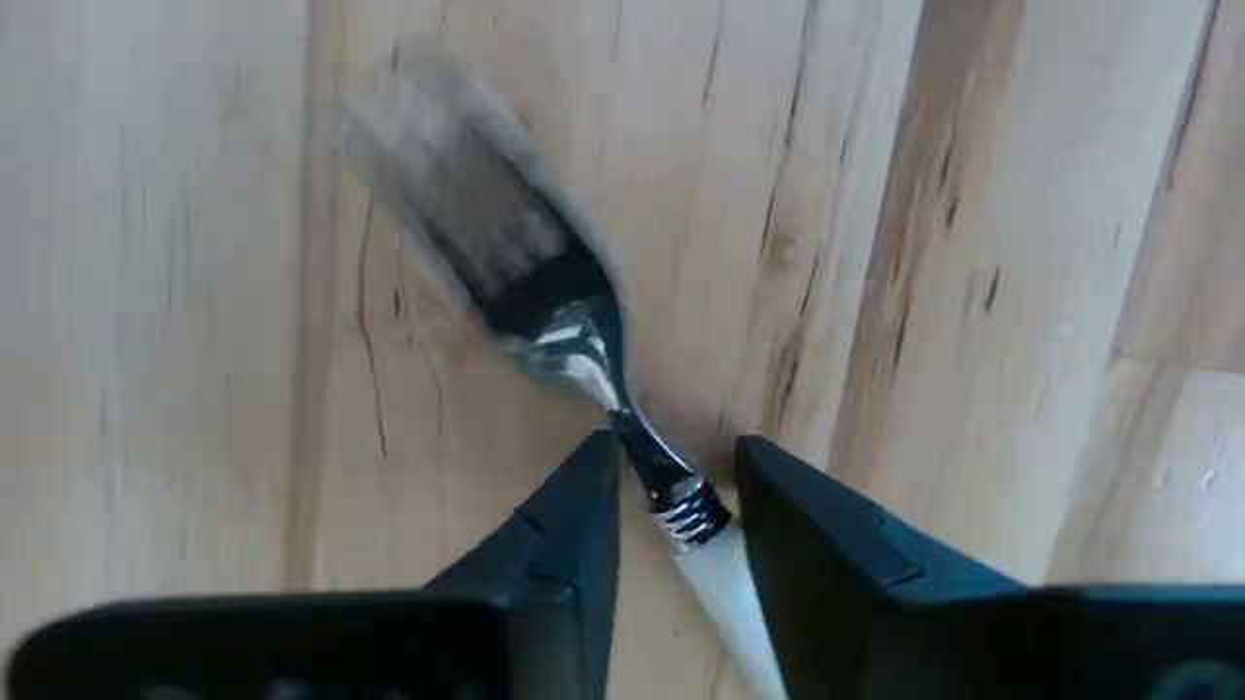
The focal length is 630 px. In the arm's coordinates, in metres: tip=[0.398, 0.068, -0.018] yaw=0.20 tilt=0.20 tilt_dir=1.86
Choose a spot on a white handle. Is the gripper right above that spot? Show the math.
White handle: at (714, 570)
Going straight down, the gripper lands at: (694, 457)
Offset right in the picture ≈ 0.002 m
Offset up in the picture ≈ -0.012 m
Picture right, in the arm's axes = (cos(yaw), sin(yaw)) = (cos(0.20), sin(0.20)) = (0.980, 0.199)
Picture up, in the arm's axes = (-sin(yaw), cos(yaw)) = (-0.199, 0.980)
Move = offset right × picture right + offset up × picture up = 0.002 × (0.980, 0.199) + (-0.012) × (-0.199, 0.980) = (0.004, -0.011) m
New position = tip + move = (0.398, 0.068) + (0.004, -0.011) = (0.402, 0.057) m
Distance to move = √(0.004² + (-0.011)²) = 0.012 m
Lined up (within 0.02 m)? 0.012 < 0.02, so yes
